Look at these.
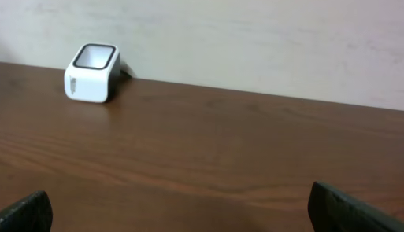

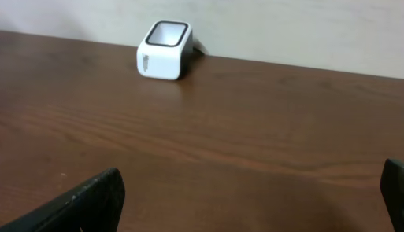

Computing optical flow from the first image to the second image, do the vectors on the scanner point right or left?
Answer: right
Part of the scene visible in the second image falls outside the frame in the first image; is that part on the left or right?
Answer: left
